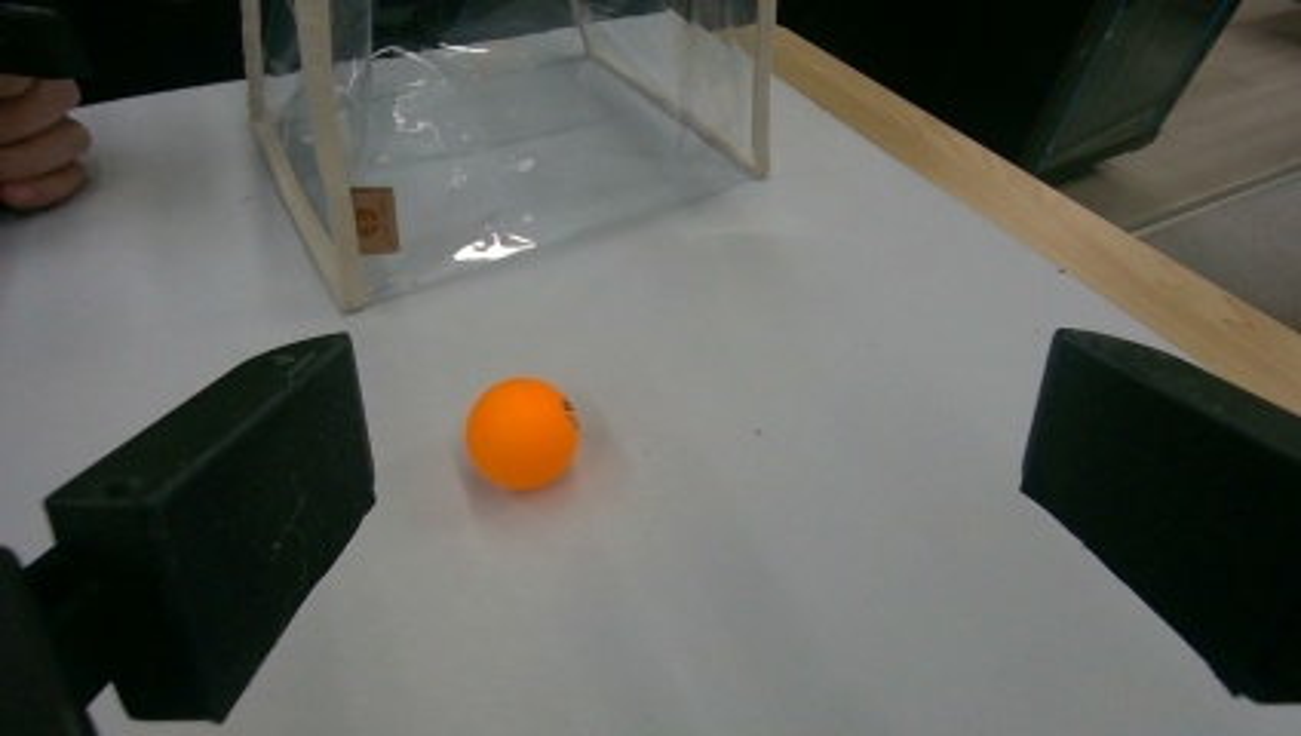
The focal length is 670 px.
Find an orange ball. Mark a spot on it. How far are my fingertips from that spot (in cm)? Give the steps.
Where the fingertips would meet: at (702, 406), depth ≈ 11.2 cm
Orange ball: at (523, 424), depth ≈ 22.5 cm
Forward = object depth - fingertip depth = 22.5 - 11.2 = 11.3 cm
Right of the fingertips ≈ -5.1 cm
Down from the fingertips ≈ 1.3 cm
Distance = √(forward² + right² + down²) = √(11.3² + (-5.1)² + 1.3²) = 12.5 cm
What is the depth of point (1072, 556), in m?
0.233
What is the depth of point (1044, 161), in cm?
145.0
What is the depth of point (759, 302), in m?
0.324
